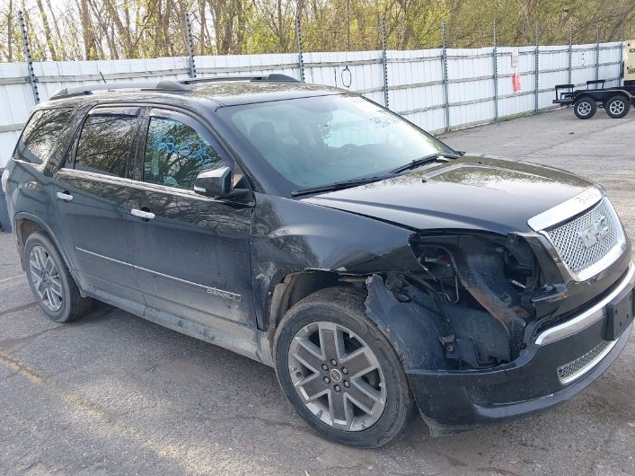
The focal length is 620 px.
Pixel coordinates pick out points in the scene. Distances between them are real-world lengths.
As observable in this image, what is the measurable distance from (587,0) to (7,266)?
3114 centimetres

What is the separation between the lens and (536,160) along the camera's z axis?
467 inches

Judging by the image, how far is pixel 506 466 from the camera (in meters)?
2.93

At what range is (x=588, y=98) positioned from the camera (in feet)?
63.7

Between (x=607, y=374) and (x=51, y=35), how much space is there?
15451mm

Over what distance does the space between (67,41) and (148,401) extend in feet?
46.8

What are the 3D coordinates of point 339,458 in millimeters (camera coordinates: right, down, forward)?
(113, 1106, 3077)

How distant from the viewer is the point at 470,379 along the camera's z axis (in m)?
2.70

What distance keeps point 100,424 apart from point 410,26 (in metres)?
22.0

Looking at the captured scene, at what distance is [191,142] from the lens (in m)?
3.79

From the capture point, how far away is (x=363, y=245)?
2893mm

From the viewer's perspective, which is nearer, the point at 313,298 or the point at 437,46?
the point at 313,298

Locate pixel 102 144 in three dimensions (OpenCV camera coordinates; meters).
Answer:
(-1.55, -0.68, 4.44)

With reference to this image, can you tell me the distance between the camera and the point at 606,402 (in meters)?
3.37

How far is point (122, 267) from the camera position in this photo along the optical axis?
4.29 m

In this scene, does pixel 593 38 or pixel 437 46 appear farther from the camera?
pixel 593 38

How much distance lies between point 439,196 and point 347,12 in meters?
18.8

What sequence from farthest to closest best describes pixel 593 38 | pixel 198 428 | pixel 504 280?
pixel 593 38 → pixel 198 428 → pixel 504 280

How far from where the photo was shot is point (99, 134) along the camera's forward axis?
14.8 feet

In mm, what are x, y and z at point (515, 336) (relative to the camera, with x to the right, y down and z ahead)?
(869, 433, 2714)

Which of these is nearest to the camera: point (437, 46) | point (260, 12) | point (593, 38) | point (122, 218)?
point (122, 218)

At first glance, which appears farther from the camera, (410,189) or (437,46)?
(437,46)

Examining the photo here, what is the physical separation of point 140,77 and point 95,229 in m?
7.03
